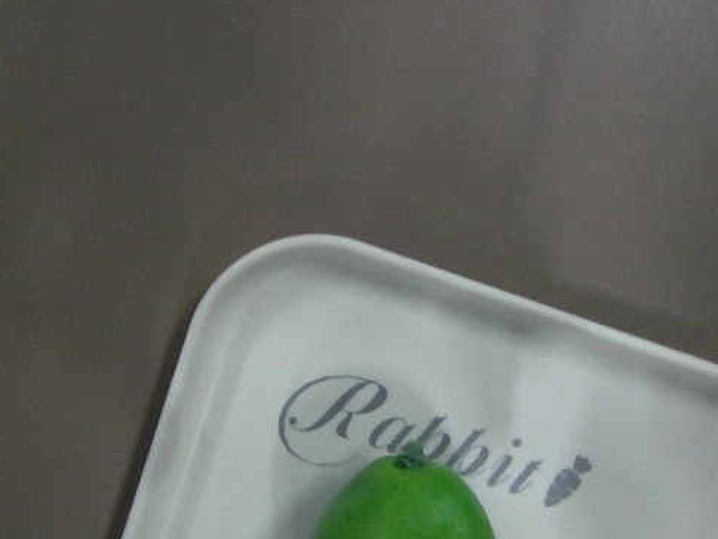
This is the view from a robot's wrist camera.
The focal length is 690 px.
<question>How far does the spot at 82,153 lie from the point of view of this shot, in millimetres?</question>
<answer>I'd say 190mm.</answer>
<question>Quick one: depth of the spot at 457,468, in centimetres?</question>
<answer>That's 19.4cm.</answer>
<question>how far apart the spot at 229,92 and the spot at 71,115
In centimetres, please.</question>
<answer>~4.4cm</answer>
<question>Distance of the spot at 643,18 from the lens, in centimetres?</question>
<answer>Maybe 18.7cm.</answer>
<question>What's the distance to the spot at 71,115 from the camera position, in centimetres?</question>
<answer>Roughly 18.9cm.</answer>
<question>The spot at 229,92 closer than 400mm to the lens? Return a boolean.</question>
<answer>True</answer>
